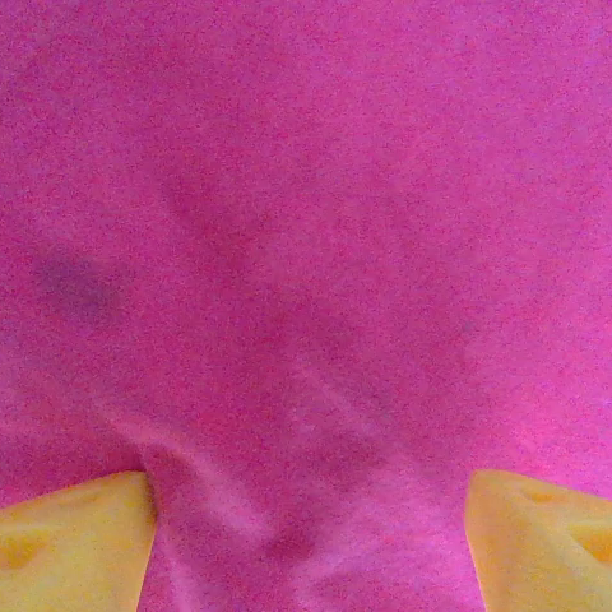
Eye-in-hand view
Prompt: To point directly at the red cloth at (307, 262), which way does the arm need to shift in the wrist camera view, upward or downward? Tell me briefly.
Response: Up, in the camera frame.

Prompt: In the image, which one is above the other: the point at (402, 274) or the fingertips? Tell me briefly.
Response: In the image, the point at (402, 274) is above the fingertips.

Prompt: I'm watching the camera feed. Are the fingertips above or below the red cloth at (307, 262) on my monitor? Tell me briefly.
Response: In the image, the fingertips are below the red cloth at (307, 262).

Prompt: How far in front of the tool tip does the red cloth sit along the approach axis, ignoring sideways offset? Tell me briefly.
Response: 1.2 cm in the pointing direction.

